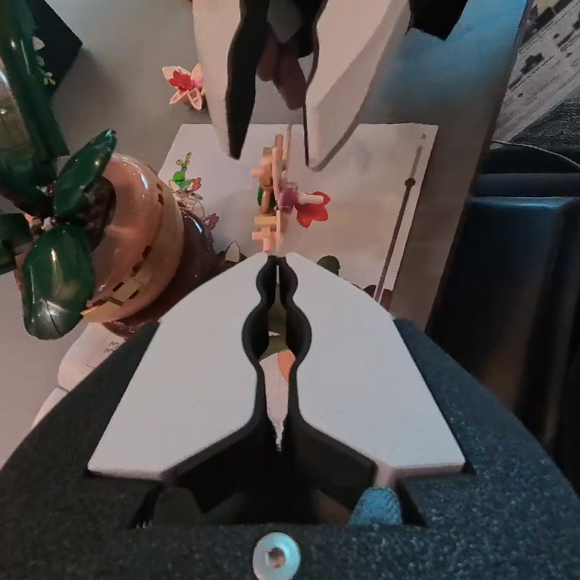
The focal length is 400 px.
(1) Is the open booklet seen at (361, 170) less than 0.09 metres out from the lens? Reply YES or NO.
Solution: NO
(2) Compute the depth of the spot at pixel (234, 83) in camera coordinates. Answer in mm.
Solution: ~138 millimetres
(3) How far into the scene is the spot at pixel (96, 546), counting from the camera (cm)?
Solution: ~5.1 centimetres
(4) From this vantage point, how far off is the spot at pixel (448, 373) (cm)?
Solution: ~8.2 centimetres
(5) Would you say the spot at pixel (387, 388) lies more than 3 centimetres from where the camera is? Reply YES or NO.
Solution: YES
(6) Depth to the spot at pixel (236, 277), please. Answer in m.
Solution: ~0.112 metres
